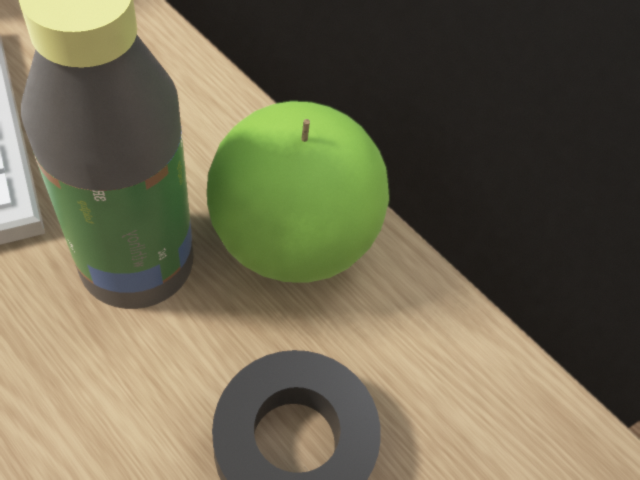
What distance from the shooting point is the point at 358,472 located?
0.27m

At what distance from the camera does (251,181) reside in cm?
27.5

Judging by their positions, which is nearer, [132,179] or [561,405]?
[132,179]

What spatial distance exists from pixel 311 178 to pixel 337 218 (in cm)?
1.8

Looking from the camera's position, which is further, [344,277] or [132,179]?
[344,277]

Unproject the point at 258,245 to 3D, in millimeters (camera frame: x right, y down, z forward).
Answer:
(-23, 2, 282)

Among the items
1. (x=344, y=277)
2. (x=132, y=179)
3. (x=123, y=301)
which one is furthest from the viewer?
(x=344, y=277)

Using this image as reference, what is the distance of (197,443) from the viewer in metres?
0.28

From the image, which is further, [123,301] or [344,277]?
[344,277]

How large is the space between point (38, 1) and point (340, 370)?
6.55 inches

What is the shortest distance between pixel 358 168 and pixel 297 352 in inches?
2.96

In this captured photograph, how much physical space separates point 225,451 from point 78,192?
10.5cm

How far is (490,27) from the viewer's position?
2.365ft

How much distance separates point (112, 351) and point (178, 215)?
0.221 feet

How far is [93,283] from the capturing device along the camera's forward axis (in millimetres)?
299

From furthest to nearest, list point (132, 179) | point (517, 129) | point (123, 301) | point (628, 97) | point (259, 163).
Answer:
point (517, 129) → point (628, 97) → point (123, 301) → point (259, 163) → point (132, 179)

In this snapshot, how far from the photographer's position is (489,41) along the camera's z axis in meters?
0.73

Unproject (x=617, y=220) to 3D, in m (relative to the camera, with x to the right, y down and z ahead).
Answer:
(0.296, -0.019, 0.734)

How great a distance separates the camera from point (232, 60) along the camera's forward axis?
116.3 centimetres

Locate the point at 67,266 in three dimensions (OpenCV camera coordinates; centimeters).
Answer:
(-10.9, 1.1, 31.9)

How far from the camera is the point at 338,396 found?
280 mm

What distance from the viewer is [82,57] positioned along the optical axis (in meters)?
0.20
